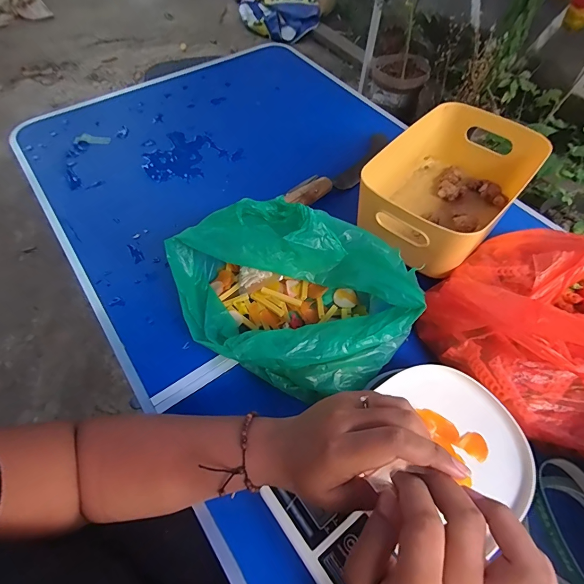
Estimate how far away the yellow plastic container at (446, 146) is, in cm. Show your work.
Edges: (519, 123), (405, 264)
Actual size ≈ 25.2 cm
Apparent size = √((519 - 405)² + (264 - 123)²) = 181 px
Focal length ≈ 360 px
Depth = focal length × actual size / apparent size = 360 × 25.2 / 181 = 50.1 cm
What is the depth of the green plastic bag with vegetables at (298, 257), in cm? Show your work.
Edges: (170, 237), (389, 361)
Actual size ≈ 28.7 cm
Apparent size = √((389 - 170)² + (361 - 237)²) = 252 px
Depth = focal length × actual size / apparent size = 360 × 28.7 / 252 = 41.0 cm
